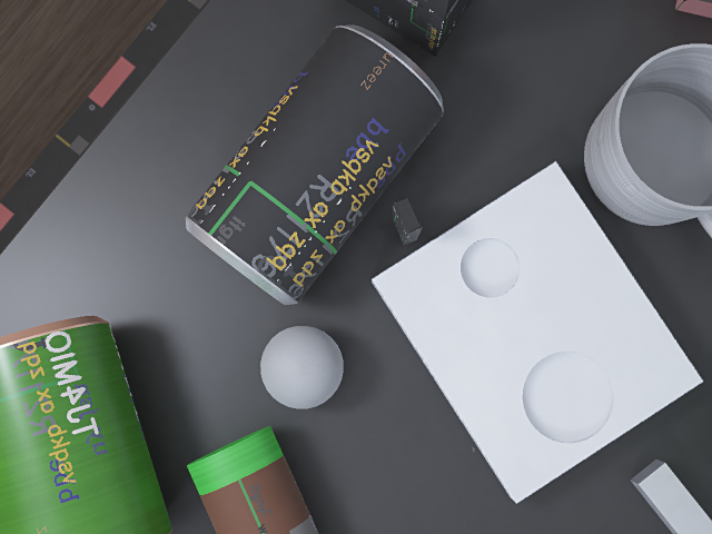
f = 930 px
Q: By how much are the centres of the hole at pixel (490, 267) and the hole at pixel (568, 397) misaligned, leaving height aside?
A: ~72 millimetres.
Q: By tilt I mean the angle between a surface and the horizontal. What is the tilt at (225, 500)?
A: ~22 degrees.
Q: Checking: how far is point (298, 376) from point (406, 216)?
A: ~88 millimetres.
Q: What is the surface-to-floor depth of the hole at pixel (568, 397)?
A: ~5 millimetres.
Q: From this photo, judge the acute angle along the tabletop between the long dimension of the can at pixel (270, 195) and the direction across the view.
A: ~52 degrees.
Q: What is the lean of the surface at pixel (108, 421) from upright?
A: ~34 degrees.
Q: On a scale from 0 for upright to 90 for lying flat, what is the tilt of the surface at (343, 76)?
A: ~72 degrees.
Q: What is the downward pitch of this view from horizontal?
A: ~85 degrees.
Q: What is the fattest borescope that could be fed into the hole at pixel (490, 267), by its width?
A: ~29 millimetres.
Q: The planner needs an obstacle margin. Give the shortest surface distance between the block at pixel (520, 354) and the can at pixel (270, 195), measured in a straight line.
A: ~22 millimetres.
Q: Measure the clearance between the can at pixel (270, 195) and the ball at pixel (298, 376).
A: ~11 millimetres.
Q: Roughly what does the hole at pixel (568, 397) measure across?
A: ~43 millimetres.
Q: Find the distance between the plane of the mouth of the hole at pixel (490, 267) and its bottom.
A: ~6 millimetres.
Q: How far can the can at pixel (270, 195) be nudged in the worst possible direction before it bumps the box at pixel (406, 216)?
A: ~8 millimetres.
